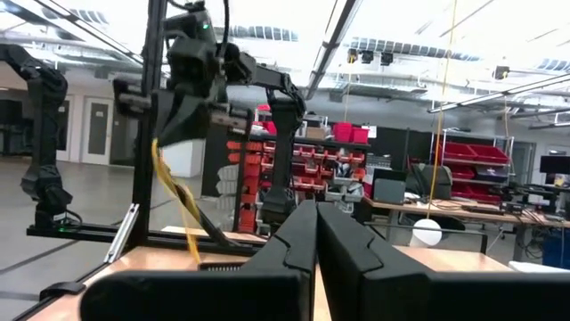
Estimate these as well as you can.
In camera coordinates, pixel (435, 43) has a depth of 3.69 metres.
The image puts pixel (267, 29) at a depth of 3.70 metres.
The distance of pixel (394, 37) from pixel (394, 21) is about 0.29 metres.
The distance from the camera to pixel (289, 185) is 0.84 metres.
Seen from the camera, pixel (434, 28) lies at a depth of 3.49 metres.
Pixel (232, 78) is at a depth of 0.49 metres.
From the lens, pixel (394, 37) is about 3.69 metres away.
